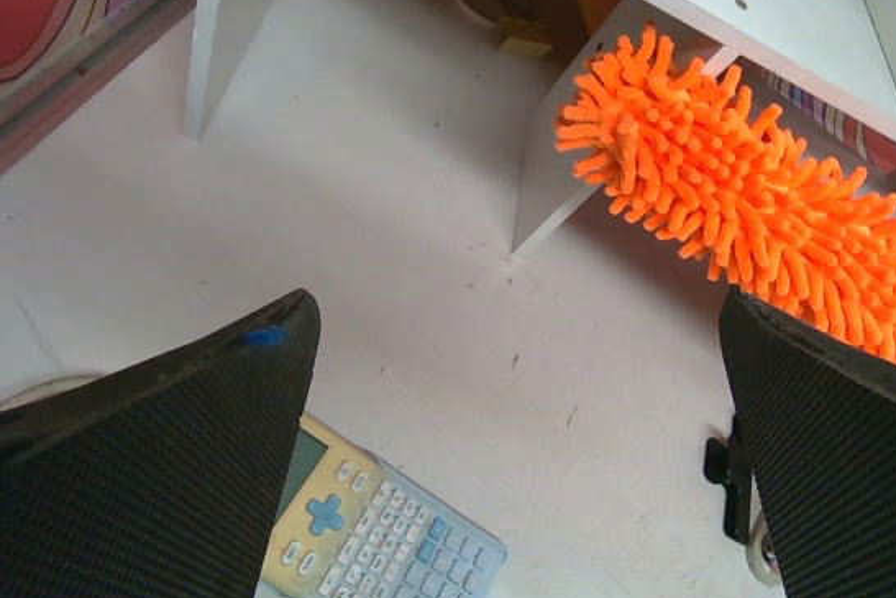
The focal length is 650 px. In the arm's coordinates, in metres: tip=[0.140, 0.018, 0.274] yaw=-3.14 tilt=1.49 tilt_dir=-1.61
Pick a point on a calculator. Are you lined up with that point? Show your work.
Calculator: at (366, 547)
Where the gripper would land if it went straight down: (290, 509)
Error right in the image ≈ 0.040 m
Error up in the image ≈ -0.018 m
Image right, in the arm's axes = (cos(yaw), sin(yaw)) = (cos(-3.14), sin(-3.14)) = (-1.000, -0.002)
Image up, in the arm's axes = (-sin(yaw), cos(yaw)) = (0.002, -1.000)
Move = error right · image right + error up · image up = 0.040 · (-1.000, -0.002) + (-0.018) · (0.002, -1.000) = (-0.040, 0.018) m
Goal = tip + move = (0.140, 0.018) + (-0.040, 0.018) = (0.100, 0.036) m
Length of the move = √((-0.040)² + 0.018²) = 0.044 m
Lined up (within 0.02 m)? 0.044 ≥ 0.02, so no
